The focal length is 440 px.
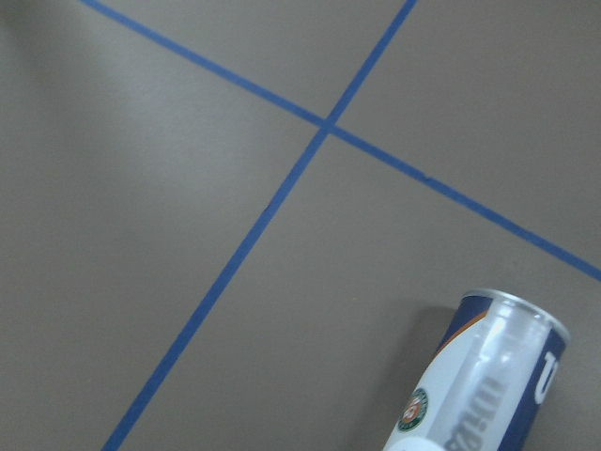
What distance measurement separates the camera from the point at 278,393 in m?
0.330

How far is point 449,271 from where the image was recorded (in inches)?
14.42

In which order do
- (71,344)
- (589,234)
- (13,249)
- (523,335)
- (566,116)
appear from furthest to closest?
1. (566,116)
2. (589,234)
3. (13,249)
4. (71,344)
5. (523,335)

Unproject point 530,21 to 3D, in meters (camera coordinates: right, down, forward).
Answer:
(0.244, -0.219, 0.461)

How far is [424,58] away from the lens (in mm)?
438

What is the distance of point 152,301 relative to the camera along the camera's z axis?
1.141 ft

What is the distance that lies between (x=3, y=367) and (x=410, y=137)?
387 millimetres

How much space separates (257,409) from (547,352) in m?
0.203

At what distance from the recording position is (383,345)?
344mm

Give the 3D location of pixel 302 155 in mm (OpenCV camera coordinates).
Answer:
(2, -65, 397)

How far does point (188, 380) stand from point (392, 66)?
343 millimetres

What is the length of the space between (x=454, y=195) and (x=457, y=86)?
4.66 inches

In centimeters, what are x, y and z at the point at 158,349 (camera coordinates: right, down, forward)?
(-11.0, 9.5, 33.6)

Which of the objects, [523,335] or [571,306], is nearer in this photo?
[523,335]

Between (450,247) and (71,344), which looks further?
(450,247)

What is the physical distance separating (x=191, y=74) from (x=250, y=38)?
0.234 ft

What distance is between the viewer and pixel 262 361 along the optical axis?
337 millimetres

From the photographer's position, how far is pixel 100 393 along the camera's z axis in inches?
12.75

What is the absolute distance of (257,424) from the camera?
0.322m

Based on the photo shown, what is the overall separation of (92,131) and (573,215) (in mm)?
439

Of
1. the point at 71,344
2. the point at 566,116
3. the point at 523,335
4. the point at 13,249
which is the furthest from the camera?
the point at 566,116

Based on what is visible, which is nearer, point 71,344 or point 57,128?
point 71,344

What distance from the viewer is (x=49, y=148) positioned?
1.270 ft
